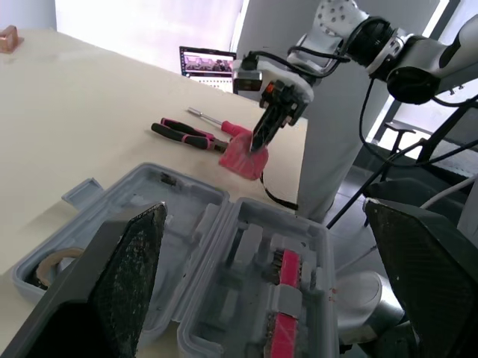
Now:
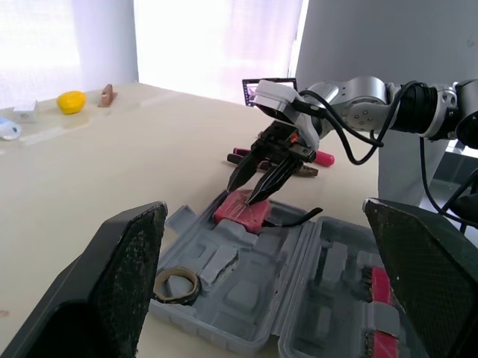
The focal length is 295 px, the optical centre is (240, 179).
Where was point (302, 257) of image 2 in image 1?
[216, 239]
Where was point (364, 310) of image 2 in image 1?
[270, 293]
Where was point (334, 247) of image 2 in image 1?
[250, 229]
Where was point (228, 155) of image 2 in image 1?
[153, 124]
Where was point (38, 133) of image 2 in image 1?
out of view
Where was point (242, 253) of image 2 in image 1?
hidden
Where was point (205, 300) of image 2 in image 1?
hidden
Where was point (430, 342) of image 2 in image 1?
on the gripper
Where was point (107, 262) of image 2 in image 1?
on the gripper
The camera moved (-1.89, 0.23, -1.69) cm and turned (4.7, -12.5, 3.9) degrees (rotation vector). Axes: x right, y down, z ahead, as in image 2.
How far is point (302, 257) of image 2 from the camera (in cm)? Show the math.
In image 1: (216, 239)
Lens distortion: small
Corrected for the turn = (216, 239) rotated by (-4.7, 12.5, -3.9) degrees = (286, 265)
Shift in x = 286 − 302 = -16 px
Pixels from centre = 286 − 240 = 46 px
Depth = (focal length × move right − pixels from centre × move ahead) ÷ shift = (295 × (-1.89) − 46 × (-1.69)) ÷ (-16) = (-557.55 − (-77.74)) ÷ (-16) = -479.81 ÷ (-16) = 30.0 cm
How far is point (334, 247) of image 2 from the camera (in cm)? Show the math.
In image 1: (250, 229)
Lens distortion: small
Corrected for the turn = (250, 229) rotated by (-4.7, 12.5, -3.9) degrees = (321, 253)
Shift in x = 321 − 334 = -13 px
Pixels from centre = 321 − 240 = 81 px
Depth = (focal length × move right − pixels from centre × move ahead) ÷ shift = (295 × (-1.89) − 81 × (-1.69)) ÷ (-13) = (-557.55 − (-136.89)) ÷ (-13) = -420.66 ÷ (-13) = 32.4 cm
